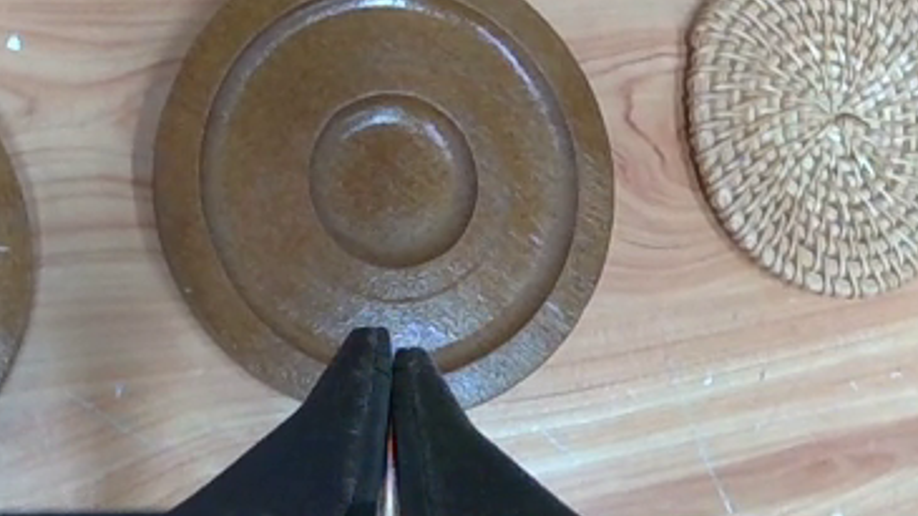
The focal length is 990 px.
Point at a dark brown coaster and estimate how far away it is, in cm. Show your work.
Pixel: (381, 154)
Opposite edges: (157, 160), (611, 186)
Size in the image = √((611 - 157)² + (186 - 160)²) = 455 px
Real size ≈ 10.8 cm
Distance from the camera = focal length × real size / size in the image = 990 × 10.8 / 455 = 23.5 cm
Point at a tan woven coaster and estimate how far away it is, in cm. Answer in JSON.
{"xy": [826, 91], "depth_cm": 27.2}
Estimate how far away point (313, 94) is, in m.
0.22
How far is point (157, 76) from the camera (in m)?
0.22
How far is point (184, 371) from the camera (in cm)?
21.7
